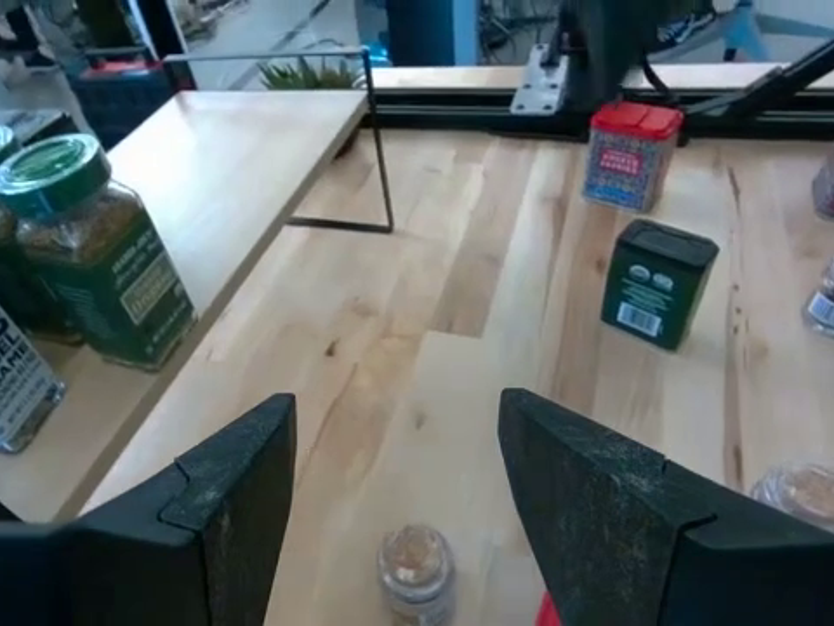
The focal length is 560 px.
If the hand keeps moving straight where it points, how far until the fingertips are level with the small cork-topped jar at <416, 555>? Measure in centimeters. No need to be exact. 13 centimetres ahead.
Operator question: is the small cork-topped jar at <416, 555> to the gripper's left in this view? Reply YES or NO. NO
vertical offset of the small cork-topped jar at <416, 555> from the tool axis in the gripper frame? Measure in centimeters. No need to be exact. Target offset 15 centimetres down.
